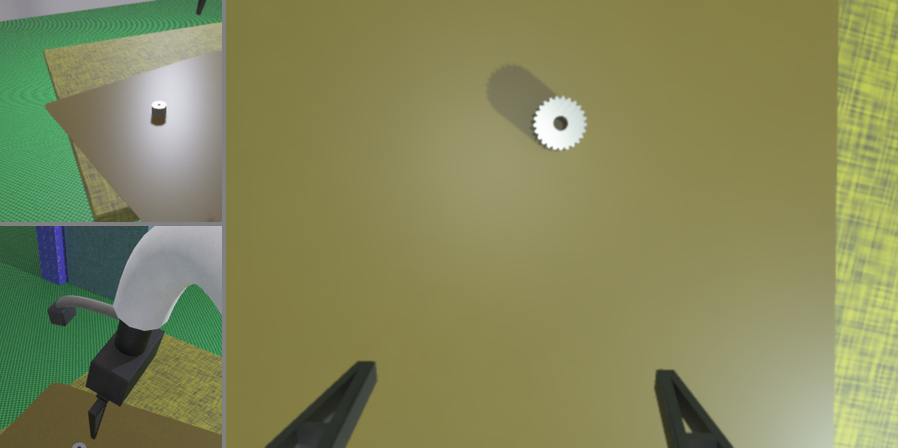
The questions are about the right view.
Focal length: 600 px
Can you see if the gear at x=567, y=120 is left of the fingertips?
No
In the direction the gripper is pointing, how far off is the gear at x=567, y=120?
0.159 meters
